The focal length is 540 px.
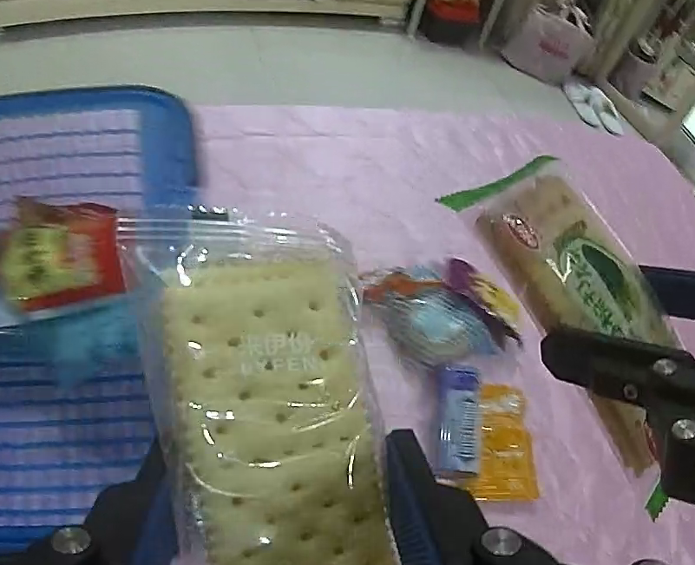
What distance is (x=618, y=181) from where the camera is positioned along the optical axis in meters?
0.623

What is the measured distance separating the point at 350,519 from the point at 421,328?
0.268 metres

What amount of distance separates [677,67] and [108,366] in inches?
135.66

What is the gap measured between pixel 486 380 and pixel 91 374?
26.7cm

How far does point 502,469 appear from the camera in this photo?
0.331 m

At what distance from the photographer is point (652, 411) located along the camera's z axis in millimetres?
120

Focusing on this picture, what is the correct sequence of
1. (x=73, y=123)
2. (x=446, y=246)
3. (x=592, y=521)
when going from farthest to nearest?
1. (x=446, y=246)
2. (x=592, y=521)
3. (x=73, y=123)

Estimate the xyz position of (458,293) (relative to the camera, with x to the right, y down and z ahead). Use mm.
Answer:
(83, 8, 389)

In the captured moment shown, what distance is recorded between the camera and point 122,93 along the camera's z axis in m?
0.285

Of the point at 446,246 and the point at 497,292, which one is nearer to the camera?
the point at 497,292

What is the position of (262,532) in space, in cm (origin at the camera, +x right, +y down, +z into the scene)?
(-1.7, 5.2, 10.2)

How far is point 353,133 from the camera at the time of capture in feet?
1.709

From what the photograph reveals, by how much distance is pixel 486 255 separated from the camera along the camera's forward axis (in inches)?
18.10

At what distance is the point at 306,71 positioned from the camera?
1.407m

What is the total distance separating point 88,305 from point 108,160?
105mm

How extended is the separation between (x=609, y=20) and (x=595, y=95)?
32.5 centimetres

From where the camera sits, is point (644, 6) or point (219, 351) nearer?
point (219, 351)

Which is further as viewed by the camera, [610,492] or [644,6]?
[644,6]

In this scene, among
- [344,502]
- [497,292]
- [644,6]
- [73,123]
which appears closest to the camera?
[344,502]

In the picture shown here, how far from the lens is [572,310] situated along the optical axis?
0.531 feet

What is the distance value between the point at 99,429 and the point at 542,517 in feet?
0.958

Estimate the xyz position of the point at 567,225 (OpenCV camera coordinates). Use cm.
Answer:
(7.5, -1.9, 16.9)

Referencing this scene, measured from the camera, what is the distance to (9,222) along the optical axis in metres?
0.314
